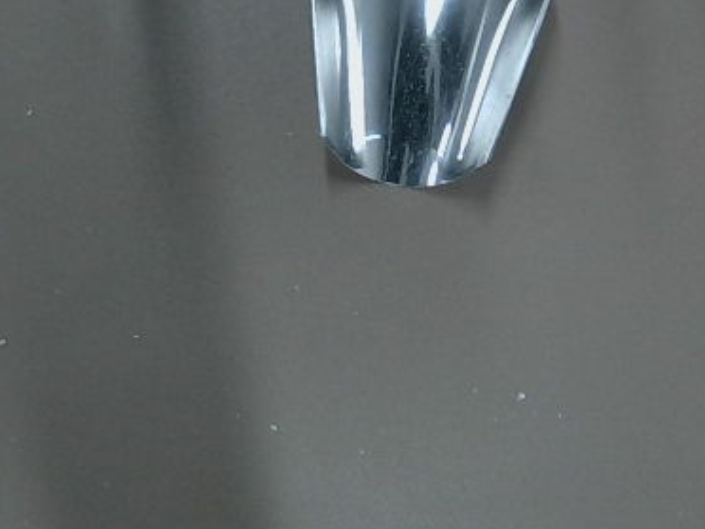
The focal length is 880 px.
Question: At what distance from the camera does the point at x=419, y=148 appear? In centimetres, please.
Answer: That's 35.0 centimetres.

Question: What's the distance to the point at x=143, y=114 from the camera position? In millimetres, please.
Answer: It's about 366 millimetres away.

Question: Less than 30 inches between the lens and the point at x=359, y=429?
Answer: Yes.

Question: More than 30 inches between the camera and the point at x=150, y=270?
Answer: No.

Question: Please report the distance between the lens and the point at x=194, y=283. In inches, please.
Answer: The camera is 14.4 inches from the point at x=194, y=283.

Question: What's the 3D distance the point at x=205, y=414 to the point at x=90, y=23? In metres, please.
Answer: Close to 0.171 metres.

